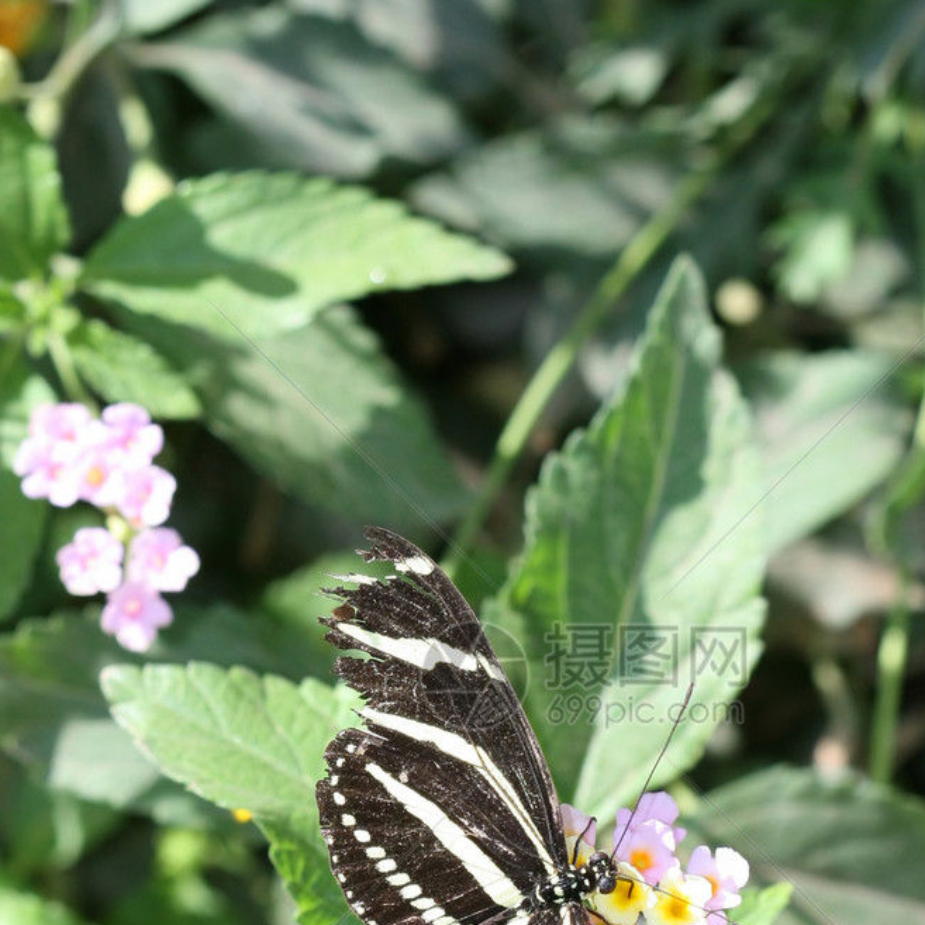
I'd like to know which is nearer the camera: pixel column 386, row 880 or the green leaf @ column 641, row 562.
pixel column 386, row 880
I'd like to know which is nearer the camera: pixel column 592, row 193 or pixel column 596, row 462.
pixel column 596, row 462
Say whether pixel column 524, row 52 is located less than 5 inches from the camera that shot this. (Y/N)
N
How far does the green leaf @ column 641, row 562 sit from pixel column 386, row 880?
2 inches
